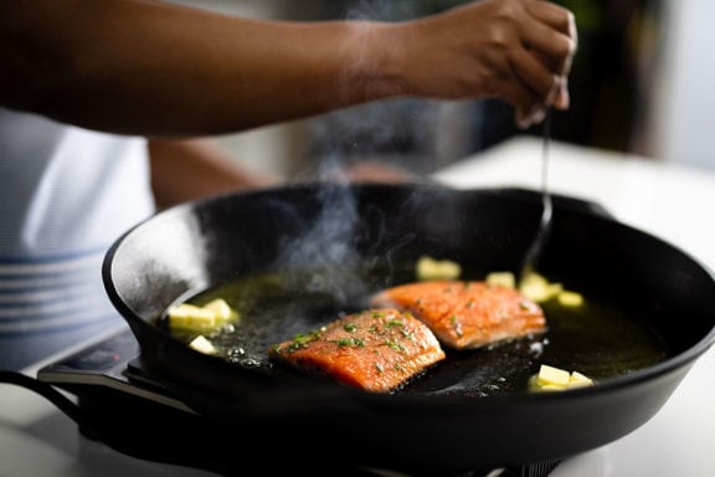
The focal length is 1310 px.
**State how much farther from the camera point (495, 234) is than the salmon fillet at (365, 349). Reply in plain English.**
The additional distance from the camera to point (495, 234), beyond the salmon fillet at (365, 349), is 6.2 in.

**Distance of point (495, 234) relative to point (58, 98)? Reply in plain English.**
Point (58, 98) and point (495, 234) are 12.1 in apart.

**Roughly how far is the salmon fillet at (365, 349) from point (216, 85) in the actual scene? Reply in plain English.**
The distance from the salmon fillet at (365, 349) to point (216, 85) is 7.0 in.

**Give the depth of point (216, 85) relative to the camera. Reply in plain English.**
Along the camera's viewing axis, point (216, 85) is 30.1 in out.

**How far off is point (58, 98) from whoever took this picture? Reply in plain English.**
The photo places point (58, 98) at a depth of 29.7 in.

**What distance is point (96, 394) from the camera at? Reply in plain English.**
The estimated depth of point (96, 394) from the camera is 28.1 in.

